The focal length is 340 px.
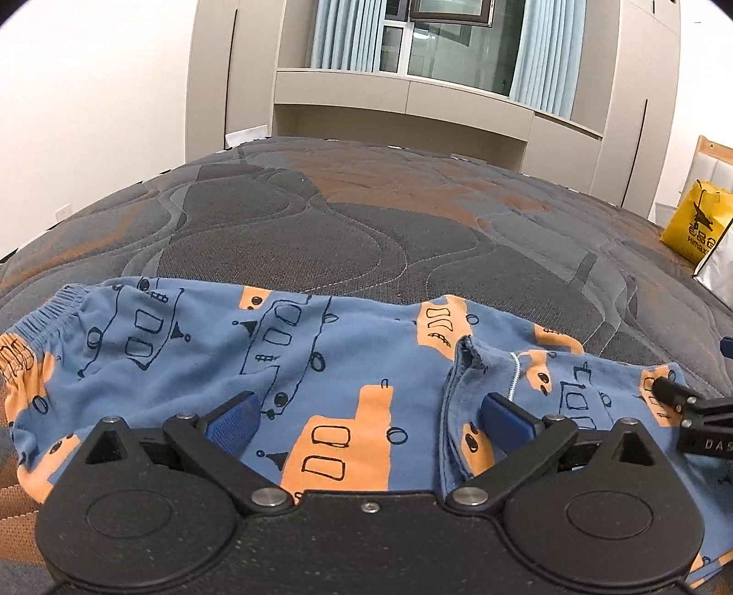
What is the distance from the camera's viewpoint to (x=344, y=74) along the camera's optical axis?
1.39m

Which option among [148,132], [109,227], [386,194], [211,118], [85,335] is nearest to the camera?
[85,335]

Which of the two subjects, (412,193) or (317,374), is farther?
(412,193)

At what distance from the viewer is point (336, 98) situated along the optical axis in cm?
146.0

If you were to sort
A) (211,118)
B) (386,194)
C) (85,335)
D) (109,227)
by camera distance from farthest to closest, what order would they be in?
(211,118), (386,194), (109,227), (85,335)

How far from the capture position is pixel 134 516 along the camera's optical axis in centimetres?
4.6

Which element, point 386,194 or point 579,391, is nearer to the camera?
point 579,391

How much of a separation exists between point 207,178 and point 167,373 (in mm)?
518

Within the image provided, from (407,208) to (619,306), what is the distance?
0.32 meters

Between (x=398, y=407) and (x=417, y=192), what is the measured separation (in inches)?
20.09

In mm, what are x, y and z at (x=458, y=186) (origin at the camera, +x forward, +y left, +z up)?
(697, -190, 284)

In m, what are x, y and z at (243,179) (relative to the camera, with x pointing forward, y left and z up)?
(0.537, 0.226, 0.241)

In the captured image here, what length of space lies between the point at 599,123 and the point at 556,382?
6.880 feet

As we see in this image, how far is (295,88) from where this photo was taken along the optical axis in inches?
56.26

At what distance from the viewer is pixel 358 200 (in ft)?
1.59

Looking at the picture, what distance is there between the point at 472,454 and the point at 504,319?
4.88 inches

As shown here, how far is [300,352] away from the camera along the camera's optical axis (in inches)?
6.81

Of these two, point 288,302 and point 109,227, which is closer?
point 288,302

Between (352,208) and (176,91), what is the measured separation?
1.69 metres

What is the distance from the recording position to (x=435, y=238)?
39.8 centimetres

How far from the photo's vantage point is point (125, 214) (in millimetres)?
363

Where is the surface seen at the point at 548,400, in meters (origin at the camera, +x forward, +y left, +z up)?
(0.162, -0.094, -0.045)

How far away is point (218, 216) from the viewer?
37.2cm
